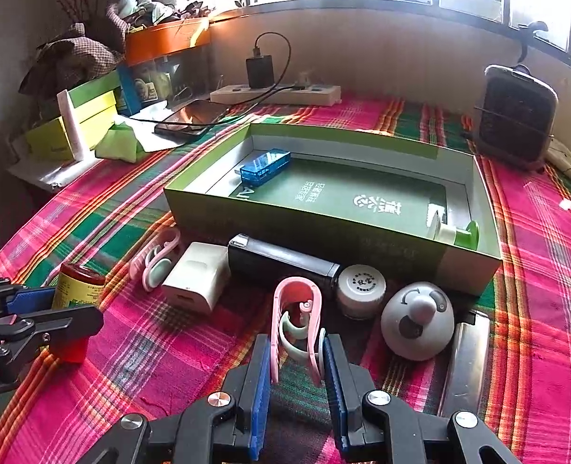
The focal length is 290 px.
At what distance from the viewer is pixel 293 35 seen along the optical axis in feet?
1.730

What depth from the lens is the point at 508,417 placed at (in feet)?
0.302

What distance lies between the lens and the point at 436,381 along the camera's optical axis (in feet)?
0.386

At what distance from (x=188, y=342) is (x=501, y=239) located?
24.8 cm

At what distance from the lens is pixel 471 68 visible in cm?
39.2

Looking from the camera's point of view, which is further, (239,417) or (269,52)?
(269,52)

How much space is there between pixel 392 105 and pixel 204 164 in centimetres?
39.0

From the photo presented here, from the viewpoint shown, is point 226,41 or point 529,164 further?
point 226,41

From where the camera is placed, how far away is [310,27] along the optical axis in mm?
501

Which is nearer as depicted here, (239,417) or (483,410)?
(239,417)

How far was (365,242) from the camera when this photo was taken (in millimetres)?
166

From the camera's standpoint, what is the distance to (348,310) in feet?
0.485

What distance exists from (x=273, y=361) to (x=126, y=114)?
70.6 cm

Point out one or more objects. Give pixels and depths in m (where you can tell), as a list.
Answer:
- blue case (264, 168): 0.260 m
- pink clip (296, 317): 0.125 m
- plaid cloth (554, 284)
- open green box (334, 233): 0.171 m

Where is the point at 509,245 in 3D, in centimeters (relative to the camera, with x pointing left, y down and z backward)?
(-18.5, 0.4, -18.8)

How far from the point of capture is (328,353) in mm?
97

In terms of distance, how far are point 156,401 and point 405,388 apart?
12.8cm

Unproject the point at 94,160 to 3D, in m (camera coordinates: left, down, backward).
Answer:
(0.334, -0.137, -0.421)
